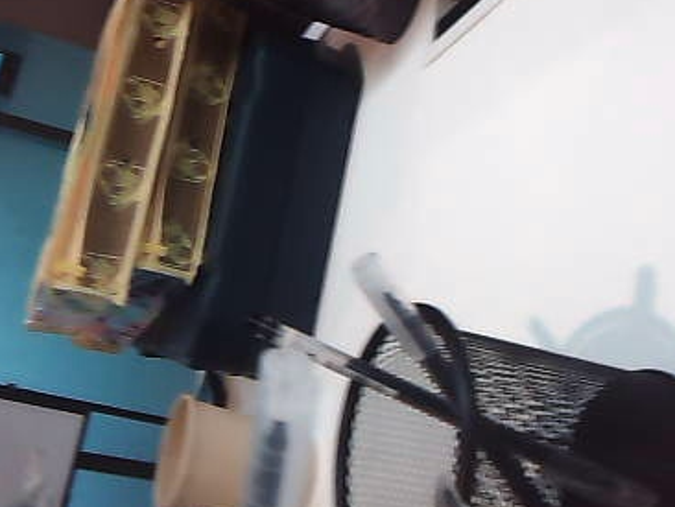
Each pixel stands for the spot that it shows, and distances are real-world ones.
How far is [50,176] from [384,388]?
3.232 metres

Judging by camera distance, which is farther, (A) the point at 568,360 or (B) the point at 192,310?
(B) the point at 192,310

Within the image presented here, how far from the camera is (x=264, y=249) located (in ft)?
2.069

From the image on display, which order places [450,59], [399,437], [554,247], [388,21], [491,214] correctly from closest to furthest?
[399,437]
[554,247]
[491,214]
[450,59]
[388,21]

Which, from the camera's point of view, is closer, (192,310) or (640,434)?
(640,434)

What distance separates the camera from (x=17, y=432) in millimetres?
2583

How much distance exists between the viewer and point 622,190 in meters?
0.346

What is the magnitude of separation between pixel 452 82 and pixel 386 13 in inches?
4.64

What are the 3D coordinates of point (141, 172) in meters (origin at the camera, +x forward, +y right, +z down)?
(0.659, -0.156, -0.064)

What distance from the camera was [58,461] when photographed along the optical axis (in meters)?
2.593

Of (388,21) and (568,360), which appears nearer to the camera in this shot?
(568,360)

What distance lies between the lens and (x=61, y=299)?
69.3cm

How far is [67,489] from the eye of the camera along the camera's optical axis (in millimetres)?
2583

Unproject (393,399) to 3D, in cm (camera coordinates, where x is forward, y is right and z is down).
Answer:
(29.8, 1.9, 5.0)

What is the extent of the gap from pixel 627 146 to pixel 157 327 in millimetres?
508

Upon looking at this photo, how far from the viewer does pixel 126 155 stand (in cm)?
65.6

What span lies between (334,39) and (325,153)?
0.180 m

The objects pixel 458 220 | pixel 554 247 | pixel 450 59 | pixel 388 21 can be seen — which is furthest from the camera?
pixel 388 21

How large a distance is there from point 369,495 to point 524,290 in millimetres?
139

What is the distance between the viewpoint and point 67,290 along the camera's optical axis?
2.064 ft

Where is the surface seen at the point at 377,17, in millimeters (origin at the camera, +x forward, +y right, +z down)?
(612, 30, -175)

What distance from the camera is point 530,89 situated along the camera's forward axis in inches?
17.00

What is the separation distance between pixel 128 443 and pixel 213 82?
2453mm
